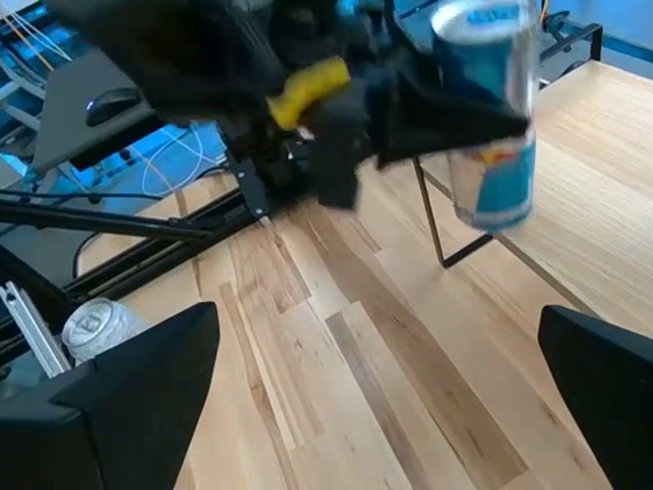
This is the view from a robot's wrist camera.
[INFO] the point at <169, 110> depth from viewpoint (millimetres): 250
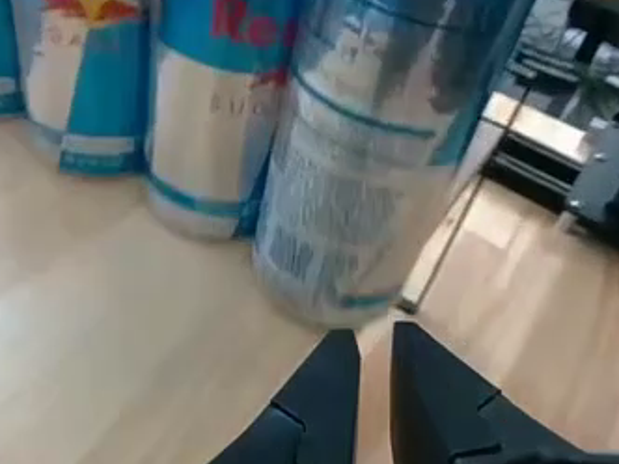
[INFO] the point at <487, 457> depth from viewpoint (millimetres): 60
